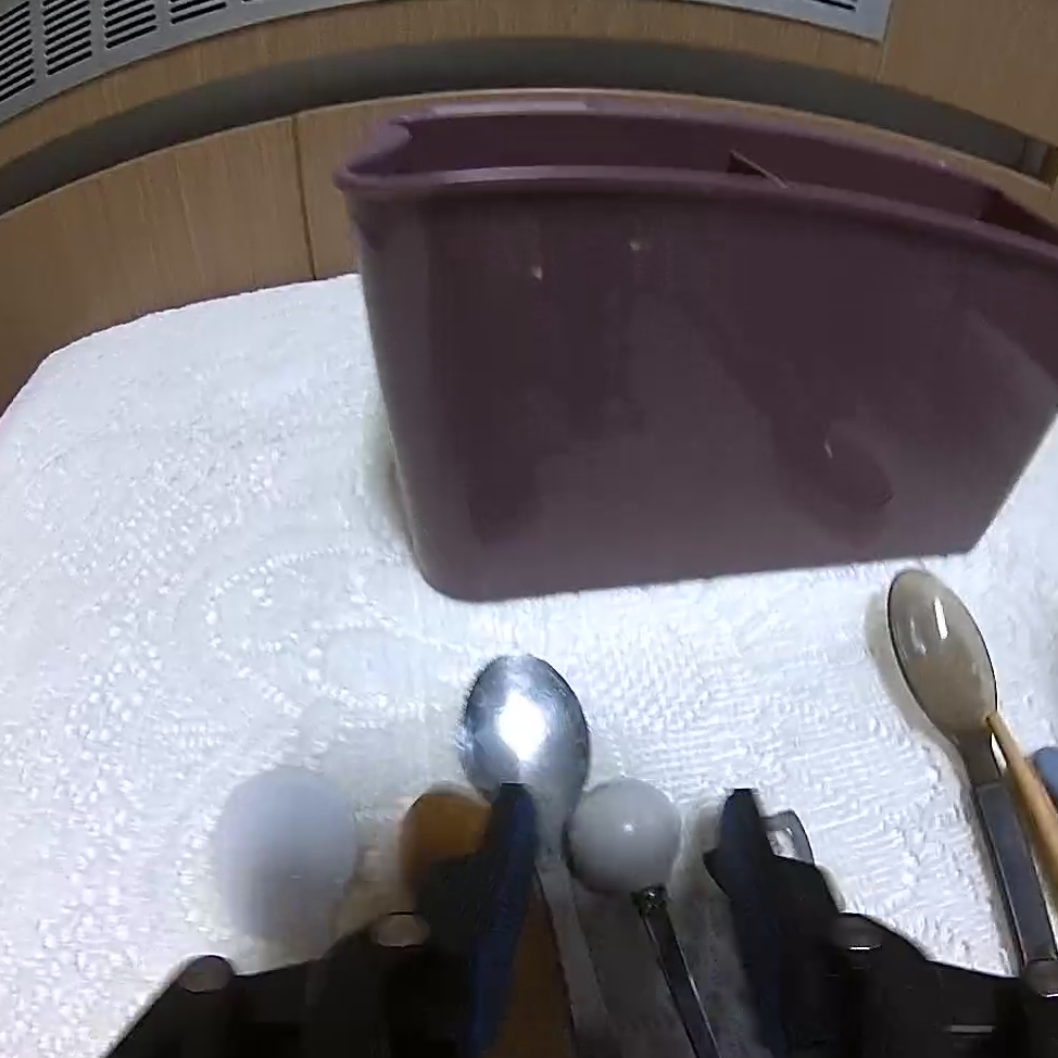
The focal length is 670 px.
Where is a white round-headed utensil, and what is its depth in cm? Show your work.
Pixel: (626, 836)
Edges: (566, 829), (680, 843)
Size in the image = sqrt((680 - 566)**2 + (843 - 829)**2) = 115 px
Physical size ~ 2.1 cm
Depth = focal length * physical size / size in the image = 670 * 2.1 / 115 = 12.2 cm
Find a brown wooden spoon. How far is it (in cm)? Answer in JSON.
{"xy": [442, 827], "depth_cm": 12.2}
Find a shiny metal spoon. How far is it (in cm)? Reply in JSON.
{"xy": [526, 734], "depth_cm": 13.2}
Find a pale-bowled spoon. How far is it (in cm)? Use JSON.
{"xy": [942, 658], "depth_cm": 15.3}
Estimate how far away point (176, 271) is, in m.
0.258
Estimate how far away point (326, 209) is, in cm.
26.1
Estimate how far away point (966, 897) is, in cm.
12.9
